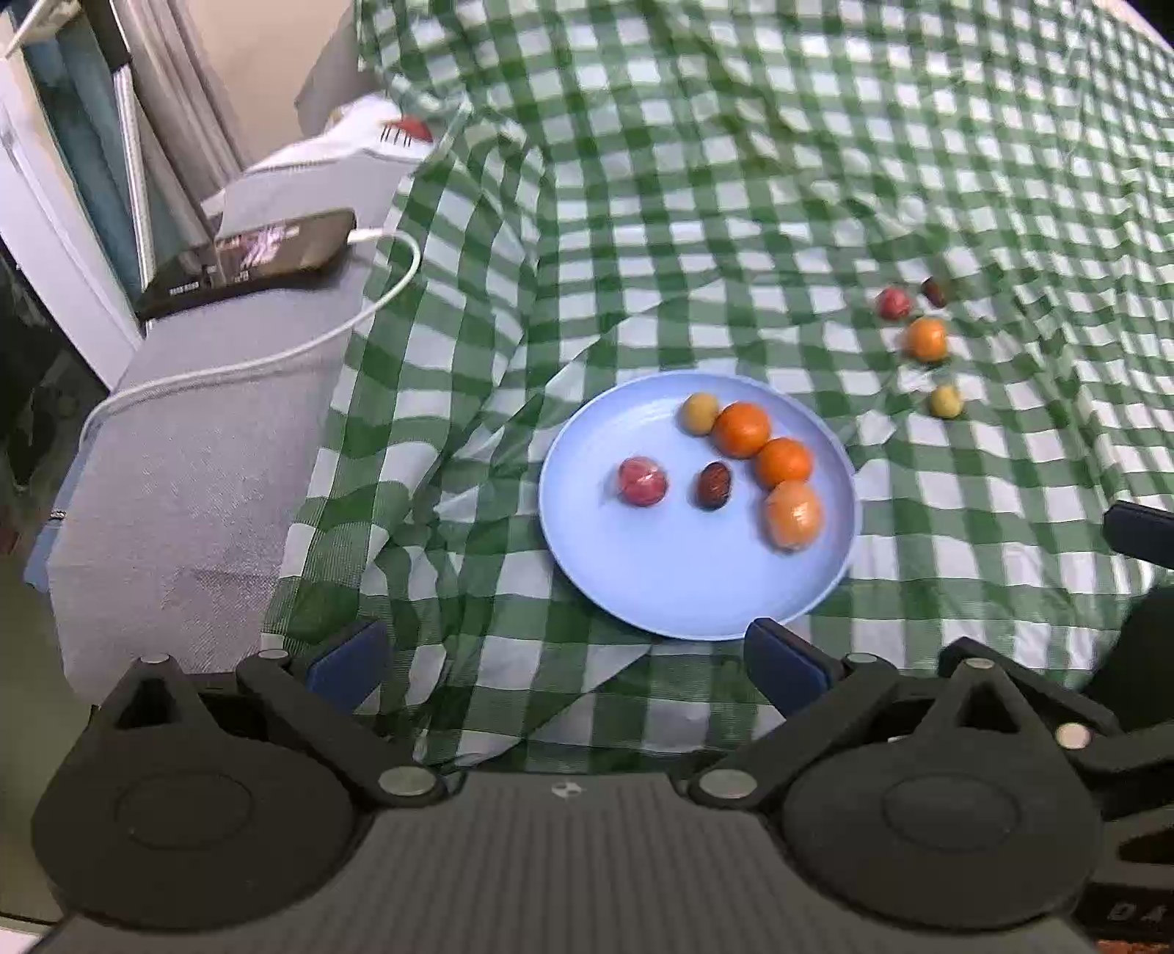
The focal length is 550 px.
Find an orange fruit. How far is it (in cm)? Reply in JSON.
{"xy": [739, 432], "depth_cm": 34.4}
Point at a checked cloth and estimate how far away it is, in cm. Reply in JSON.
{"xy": [646, 187], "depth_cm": 55.1}
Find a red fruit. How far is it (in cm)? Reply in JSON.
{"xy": [894, 306], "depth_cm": 41.9}
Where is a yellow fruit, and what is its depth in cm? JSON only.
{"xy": [698, 412], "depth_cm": 36.3}
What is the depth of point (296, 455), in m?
0.245
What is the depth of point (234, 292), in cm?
27.4
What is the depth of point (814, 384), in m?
0.392
